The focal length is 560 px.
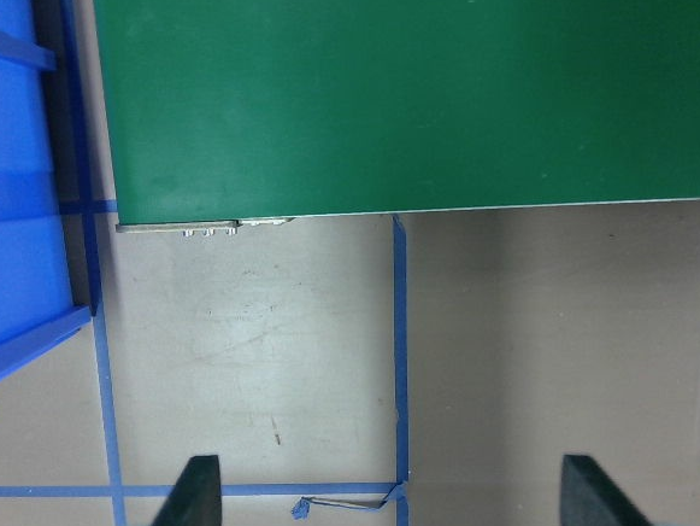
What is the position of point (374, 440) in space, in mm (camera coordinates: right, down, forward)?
(20, 145, 455)

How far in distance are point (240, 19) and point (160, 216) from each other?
131 millimetres

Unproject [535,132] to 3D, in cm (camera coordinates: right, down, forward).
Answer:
(11.4, -8.1, 34.4)

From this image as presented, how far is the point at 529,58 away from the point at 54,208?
349 mm

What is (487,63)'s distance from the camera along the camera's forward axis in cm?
33.9

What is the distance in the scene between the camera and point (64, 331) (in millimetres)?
405

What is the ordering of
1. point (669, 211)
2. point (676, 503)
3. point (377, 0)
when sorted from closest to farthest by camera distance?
point (377, 0) < point (669, 211) < point (676, 503)

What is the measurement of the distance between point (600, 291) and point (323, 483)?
0.886 ft

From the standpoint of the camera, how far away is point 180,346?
1.463ft

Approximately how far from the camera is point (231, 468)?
1.517ft

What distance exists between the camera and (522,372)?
0.442m

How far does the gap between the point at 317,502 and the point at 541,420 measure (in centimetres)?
19.6

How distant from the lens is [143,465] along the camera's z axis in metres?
0.464

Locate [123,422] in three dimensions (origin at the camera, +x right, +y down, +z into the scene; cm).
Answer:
(-18.6, 13.1, 45.8)

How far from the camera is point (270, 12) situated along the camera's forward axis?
0.338 m

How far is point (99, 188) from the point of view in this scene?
42.6cm

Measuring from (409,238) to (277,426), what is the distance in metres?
0.186

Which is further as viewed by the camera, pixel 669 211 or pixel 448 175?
pixel 669 211

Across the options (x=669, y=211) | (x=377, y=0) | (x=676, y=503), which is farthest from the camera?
(x=676, y=503)

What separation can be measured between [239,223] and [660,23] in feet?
0.933

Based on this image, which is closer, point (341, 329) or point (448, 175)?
point (448, 175)

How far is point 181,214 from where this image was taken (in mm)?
358

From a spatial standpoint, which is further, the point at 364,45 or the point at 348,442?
the point at 348,442
